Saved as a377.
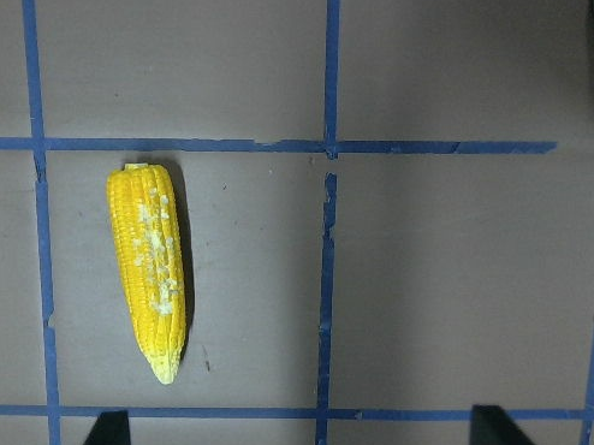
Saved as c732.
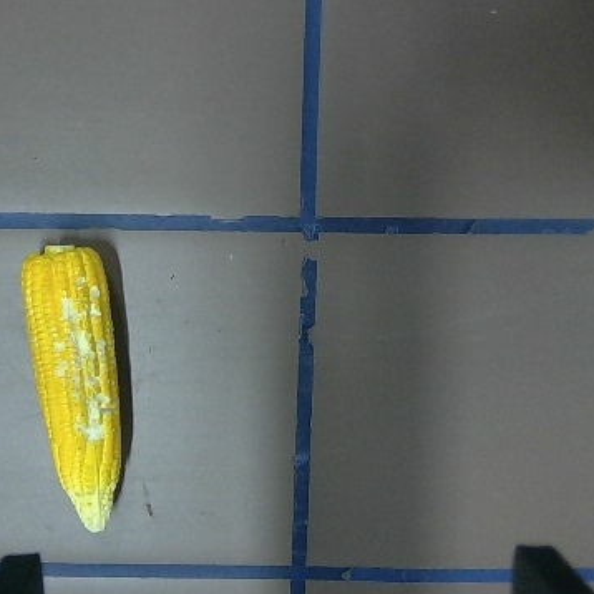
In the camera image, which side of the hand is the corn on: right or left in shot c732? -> Left.
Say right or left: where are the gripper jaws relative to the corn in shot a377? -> Right.
